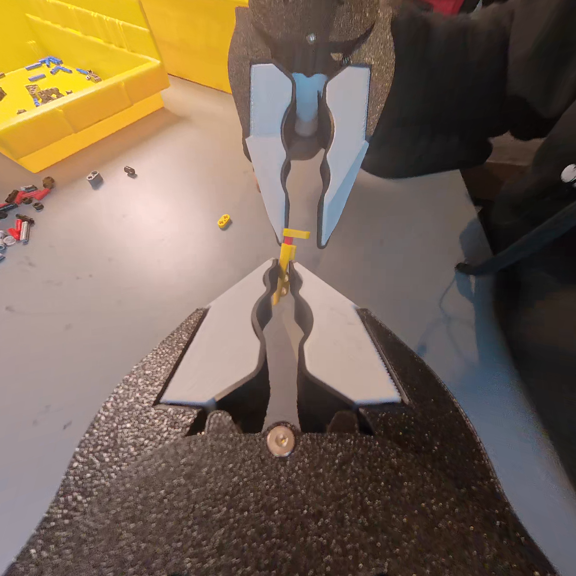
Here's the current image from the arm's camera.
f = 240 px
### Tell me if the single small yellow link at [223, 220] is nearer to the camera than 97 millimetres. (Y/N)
N.

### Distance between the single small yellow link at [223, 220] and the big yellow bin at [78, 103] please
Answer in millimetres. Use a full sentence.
The direct distance between the single small yellow link at [223, 220] and the big yellow bin at [78, 103] works out to 200 millimetres.

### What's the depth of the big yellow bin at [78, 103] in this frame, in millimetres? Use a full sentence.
The camera depth at the big yellow bin at [78, 103] is 251 millimetres.

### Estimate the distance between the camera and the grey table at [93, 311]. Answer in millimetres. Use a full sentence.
The camera's distance to the grey table at [93, 311] comes out to 190 millimetres.

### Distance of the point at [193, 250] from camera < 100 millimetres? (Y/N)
N.

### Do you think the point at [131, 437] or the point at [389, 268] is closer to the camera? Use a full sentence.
Between the point at [131, 437] and the point at [389, 268], the one closer to the camera is the point at [131, 437].

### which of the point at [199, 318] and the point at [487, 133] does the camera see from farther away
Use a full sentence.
Comparing the point at [487, 133] and the point at [199, 318], the more distant object is the point at [487, 133].

